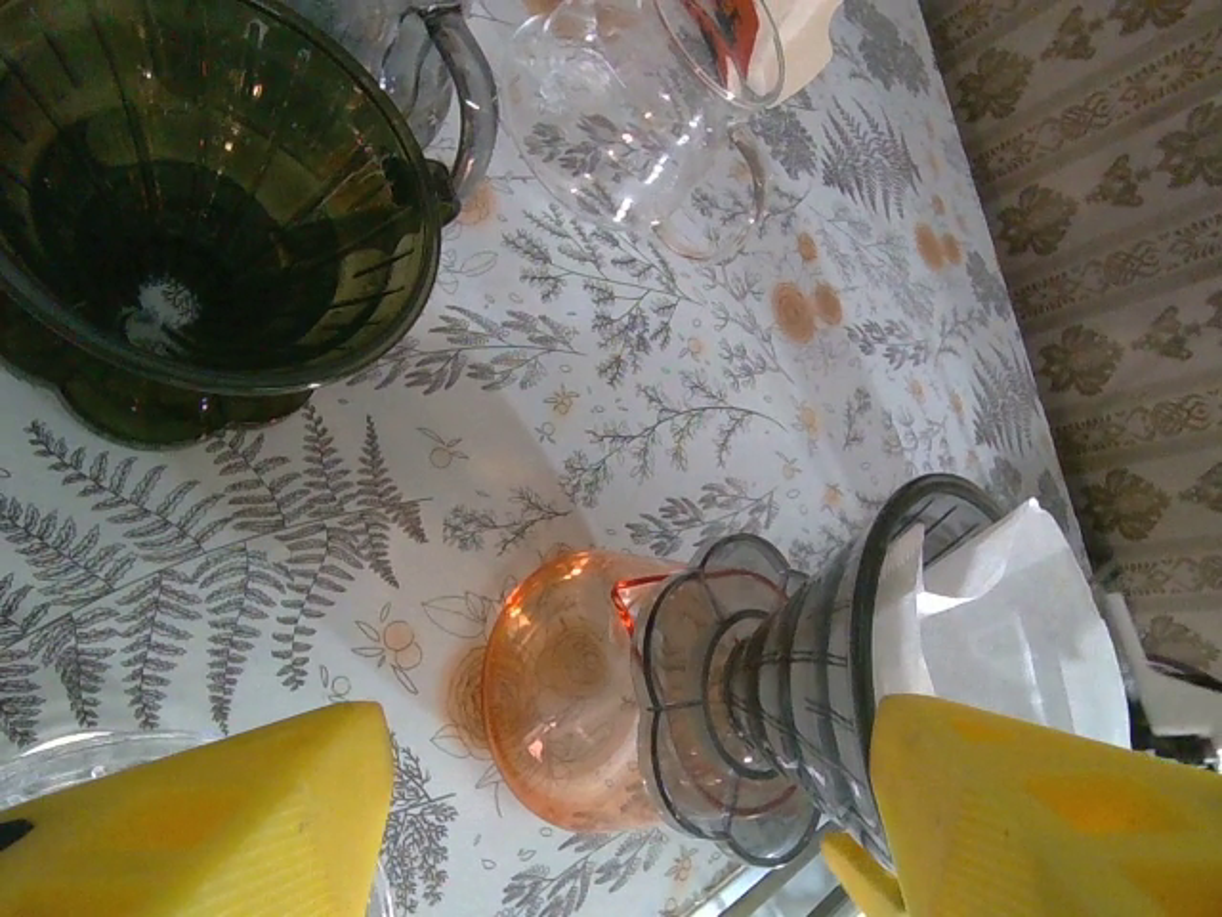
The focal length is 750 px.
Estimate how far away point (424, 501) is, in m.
0.273
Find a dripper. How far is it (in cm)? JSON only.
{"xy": [793, 698], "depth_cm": 17.4}
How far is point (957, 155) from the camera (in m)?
0.673
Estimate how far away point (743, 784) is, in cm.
21.6
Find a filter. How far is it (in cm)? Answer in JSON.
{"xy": [1014, 621], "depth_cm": 20.7}
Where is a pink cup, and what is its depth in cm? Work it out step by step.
Position in the image: (554, 688)
Edge pixels: (564, 827), (583, 550)
Size in pixels = sqrt((583 - 564)^2 + (827 - 550)^2) = 278 px
Real size ≈ 10.5 cm
Depth = focal length * real size / size in pixels = 750 * 10.5 / 278 = 28.3 cm
